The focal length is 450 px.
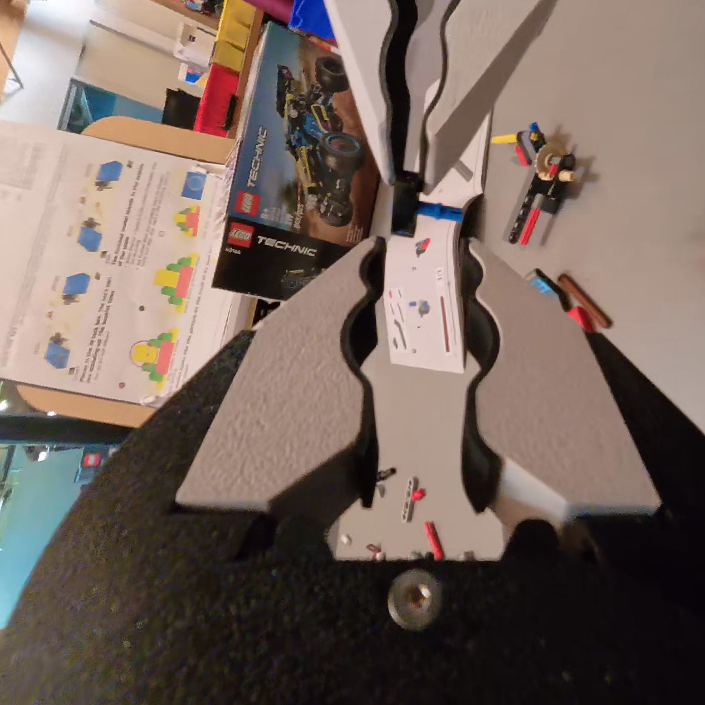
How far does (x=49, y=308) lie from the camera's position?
0.556 m

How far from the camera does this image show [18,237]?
0.557m

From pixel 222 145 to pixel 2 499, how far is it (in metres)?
6.598

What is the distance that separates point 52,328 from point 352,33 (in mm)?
551

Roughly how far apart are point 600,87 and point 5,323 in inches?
24.66

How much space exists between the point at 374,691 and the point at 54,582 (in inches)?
1.65

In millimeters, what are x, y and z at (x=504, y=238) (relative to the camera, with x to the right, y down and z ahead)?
(96, -72, 257)

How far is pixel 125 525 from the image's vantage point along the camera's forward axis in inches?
2.76

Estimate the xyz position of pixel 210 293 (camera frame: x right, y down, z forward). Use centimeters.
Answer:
(-15.1, -7.4, 53.3)

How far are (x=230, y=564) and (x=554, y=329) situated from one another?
72 mm

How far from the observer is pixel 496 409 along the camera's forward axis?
3.03 inches

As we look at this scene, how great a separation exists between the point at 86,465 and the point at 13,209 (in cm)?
174.9

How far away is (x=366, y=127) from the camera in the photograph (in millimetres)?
133

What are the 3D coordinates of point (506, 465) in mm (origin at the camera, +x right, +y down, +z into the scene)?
(25, 17, 69)

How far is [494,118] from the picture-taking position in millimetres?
298

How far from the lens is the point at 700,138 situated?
16.3 centimetres

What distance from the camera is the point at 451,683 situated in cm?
4.8

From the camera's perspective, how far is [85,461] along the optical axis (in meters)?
2.039
